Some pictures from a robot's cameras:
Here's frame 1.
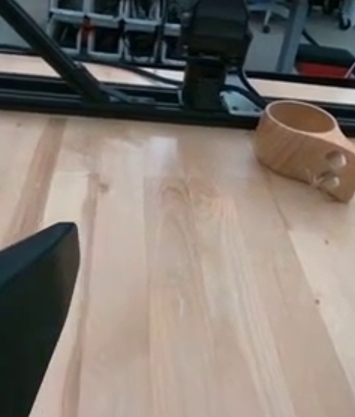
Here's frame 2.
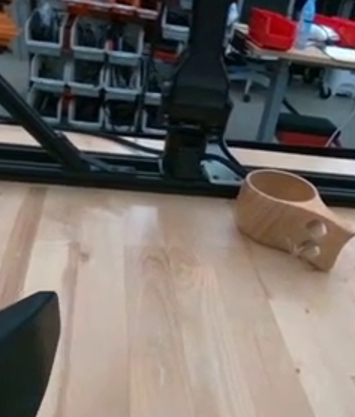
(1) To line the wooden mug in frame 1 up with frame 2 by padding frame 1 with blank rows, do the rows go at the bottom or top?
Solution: top
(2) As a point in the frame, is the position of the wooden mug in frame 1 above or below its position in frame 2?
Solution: above
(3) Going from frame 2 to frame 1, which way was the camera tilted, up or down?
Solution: down
